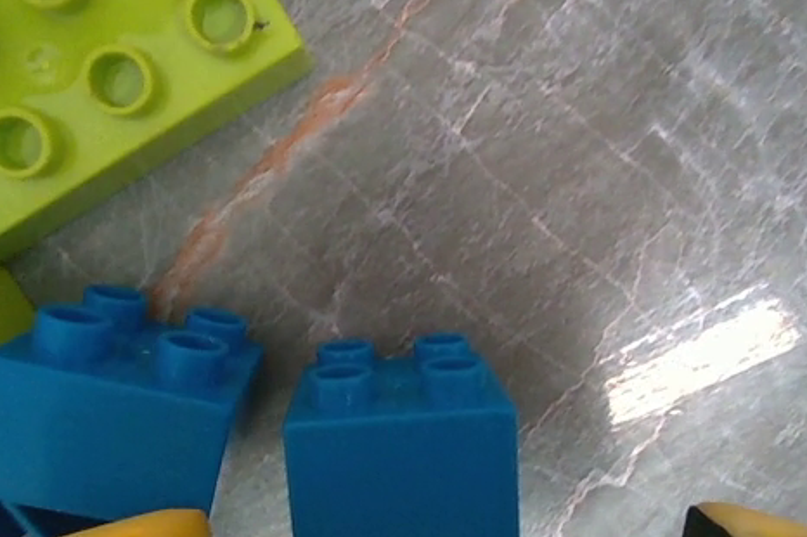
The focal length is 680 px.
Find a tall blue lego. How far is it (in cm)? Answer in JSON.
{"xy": [406, 522], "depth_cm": 9.3}
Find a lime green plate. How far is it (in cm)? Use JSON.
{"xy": [71, 54], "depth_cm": 9.2}
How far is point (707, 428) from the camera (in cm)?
12.9
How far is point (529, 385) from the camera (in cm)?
12.5
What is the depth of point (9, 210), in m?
0.095
